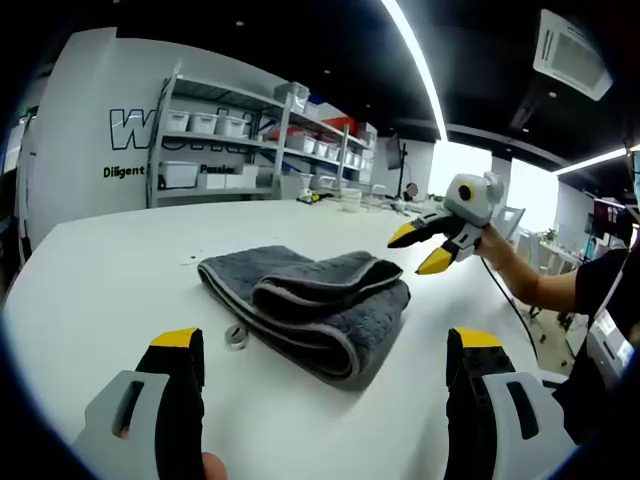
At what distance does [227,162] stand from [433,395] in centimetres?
300.0

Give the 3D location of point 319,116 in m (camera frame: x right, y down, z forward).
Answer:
(-0.100, -2.528, 3.841)

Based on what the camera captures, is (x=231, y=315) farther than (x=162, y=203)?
No

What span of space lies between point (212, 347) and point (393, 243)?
249mm

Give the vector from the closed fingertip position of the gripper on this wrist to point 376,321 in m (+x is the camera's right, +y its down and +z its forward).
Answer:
(0.048, 0.022, 0.049)

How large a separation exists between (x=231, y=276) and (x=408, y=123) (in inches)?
221.99

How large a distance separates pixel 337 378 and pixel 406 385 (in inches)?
2.61

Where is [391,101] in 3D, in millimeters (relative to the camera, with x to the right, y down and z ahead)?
(1450, -2983, 3715)

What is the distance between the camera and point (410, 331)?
23.5 cm

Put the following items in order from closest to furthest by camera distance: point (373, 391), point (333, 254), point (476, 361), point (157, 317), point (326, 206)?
point (476, 361) < point (373, 391) < point (157, 317) < point (333, 254) < point (326, 206)

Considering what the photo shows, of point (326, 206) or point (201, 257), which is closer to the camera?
point (201, 257)

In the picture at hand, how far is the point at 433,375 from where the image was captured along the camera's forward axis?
16.2cm

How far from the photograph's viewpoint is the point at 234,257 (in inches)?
11.55

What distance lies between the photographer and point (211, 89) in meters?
1.568

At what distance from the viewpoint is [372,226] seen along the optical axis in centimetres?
86.6

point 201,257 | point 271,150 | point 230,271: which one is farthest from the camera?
point 271,150

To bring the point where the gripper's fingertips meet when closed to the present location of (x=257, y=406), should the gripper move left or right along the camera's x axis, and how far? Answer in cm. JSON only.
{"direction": "left", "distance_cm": 4.9}

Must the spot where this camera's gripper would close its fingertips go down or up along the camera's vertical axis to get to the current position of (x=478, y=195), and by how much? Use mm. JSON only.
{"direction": "up", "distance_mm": 111}

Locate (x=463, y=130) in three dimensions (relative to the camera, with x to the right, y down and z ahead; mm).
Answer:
(3342, -2620, 3785)

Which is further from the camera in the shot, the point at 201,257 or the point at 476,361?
the point at 201,257

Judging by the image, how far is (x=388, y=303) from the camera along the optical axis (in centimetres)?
20.7

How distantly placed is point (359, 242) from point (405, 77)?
3.600 metres

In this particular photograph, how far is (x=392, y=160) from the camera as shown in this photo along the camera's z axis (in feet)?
7.378

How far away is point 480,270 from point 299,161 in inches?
142.83

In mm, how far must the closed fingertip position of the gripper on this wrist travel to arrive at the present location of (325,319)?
41

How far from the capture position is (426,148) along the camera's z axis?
5232mm

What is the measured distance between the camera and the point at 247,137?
2658 mm
